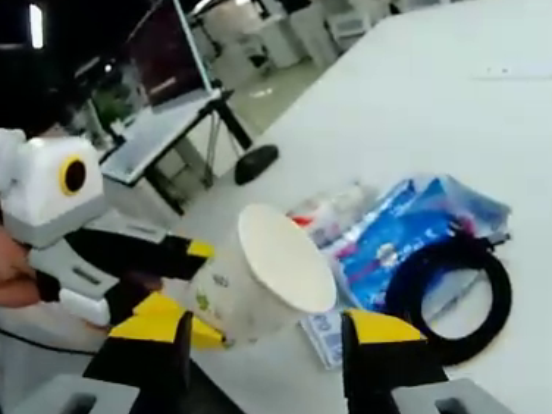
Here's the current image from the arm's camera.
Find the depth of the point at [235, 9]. 4.156 meters
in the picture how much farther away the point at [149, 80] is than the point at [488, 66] 0.303 meters
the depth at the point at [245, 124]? 3.099 meters
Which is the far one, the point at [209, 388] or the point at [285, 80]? The point at [285, 80]
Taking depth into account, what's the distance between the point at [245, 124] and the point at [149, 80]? 2.427 meters
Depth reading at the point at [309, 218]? 0.322 meters
